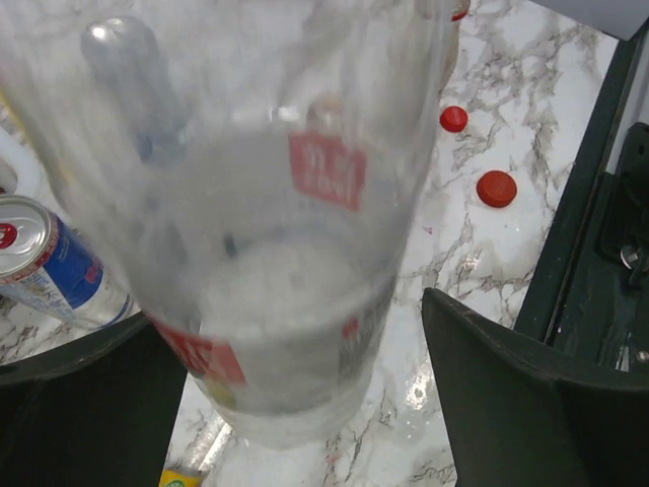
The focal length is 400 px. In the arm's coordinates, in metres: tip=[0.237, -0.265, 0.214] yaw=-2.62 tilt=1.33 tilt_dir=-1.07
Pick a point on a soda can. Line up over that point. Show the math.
Soda can: pixel (51, 273)
Going straight down, the gripper lands at: (300, 375)
Offset right in the picture ≈ -0.146 m
Offset up in the picture ≈ 0.037 m
Picture right, in the arm's axes = (cos(yaw), sin(yaw)) = (cos(-2.62), sin(-2.62)) = (-0.867, -0.498)
Picture up, in the arm's axes = (-sin(yaw), cos(yaw)) = (0.498, -0.867)
Move = offset right · picture right + offset up · picture up = -0.146 · (-0.867, -0.498) + 0.037 · (0.498, -0.867) = (0.145, 0.041) m
Target = tip + move = (0.237, -0.265) + (0.145, 0.041) = (0.382, -0.224) m
Distance to move = √(0.145² + 0.041²) = 0.151 m
Lined up before moving (within 0.02 m)? 0.151 ≥ 0.02, so no
